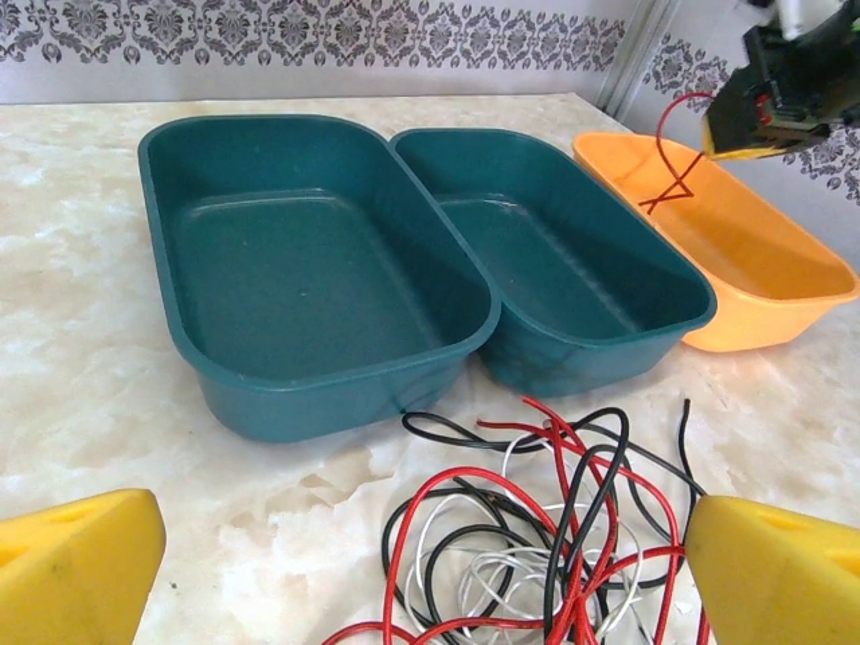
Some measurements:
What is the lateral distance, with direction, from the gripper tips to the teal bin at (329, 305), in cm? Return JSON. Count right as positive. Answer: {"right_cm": -6.2}
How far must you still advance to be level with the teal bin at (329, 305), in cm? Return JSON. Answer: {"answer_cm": 24.4}
